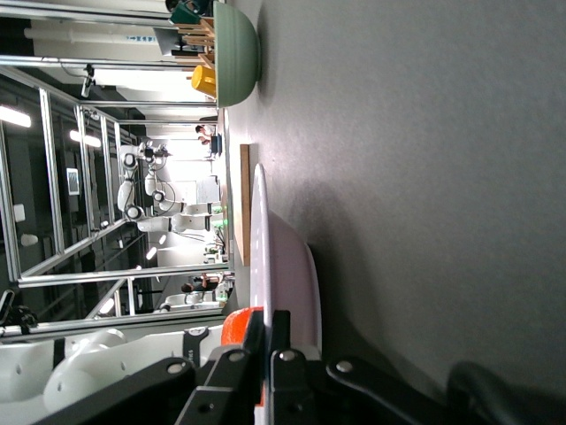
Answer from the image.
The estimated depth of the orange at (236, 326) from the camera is 204 mm.
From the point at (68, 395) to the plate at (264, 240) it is 640 mm.
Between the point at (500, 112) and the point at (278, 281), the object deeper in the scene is the point at (278, 281).
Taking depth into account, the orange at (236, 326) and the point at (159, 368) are 96 mm apart.
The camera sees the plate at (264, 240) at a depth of 174 mm.
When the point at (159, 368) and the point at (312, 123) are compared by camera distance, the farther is the point at (312, 123).
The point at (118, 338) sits 772 mm from the camera.
